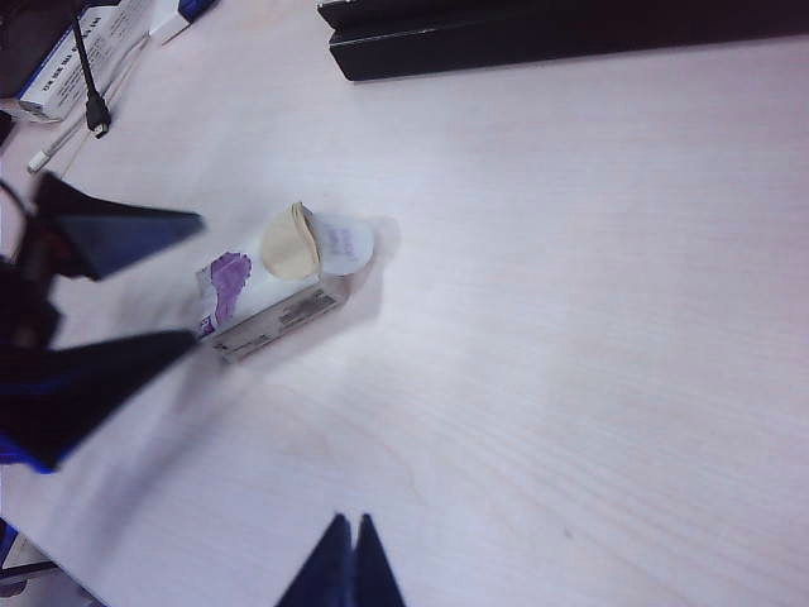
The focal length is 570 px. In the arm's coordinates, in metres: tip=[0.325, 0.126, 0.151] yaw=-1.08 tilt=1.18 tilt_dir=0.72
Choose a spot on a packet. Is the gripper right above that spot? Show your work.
Packet: pixel (272, 292)
Spot straight below the gripper: (570, 605)
Offset right in the picture ≈ -0.118 m
Offset up in the picture ≈ 0.134 m
Picture right, in the arm's axes = (cos(yaw), sin(yaw)) = (cos(-1.08), sin(-1.08)) = (0.471, -0.882)
Picture up, in the arm's axes = (-sin(yaw), cos(yaw)) = (0.882, 0.471)
Move = offset right · picture right + offset up · picture up = -0.118 · (0.471, -0.882) + 0.134 · (0.882, 0.471) = (0.063, 0.167) m
New position = tip + move = (0.325, 0.126) + (0.063, 0.167) = (0.388, 0.293) m
Distance to move = √(0.063² + 0.167²) = 0.178 m
Lined up (within 0.02 m)? 0.178 ≥ 0.02, so no
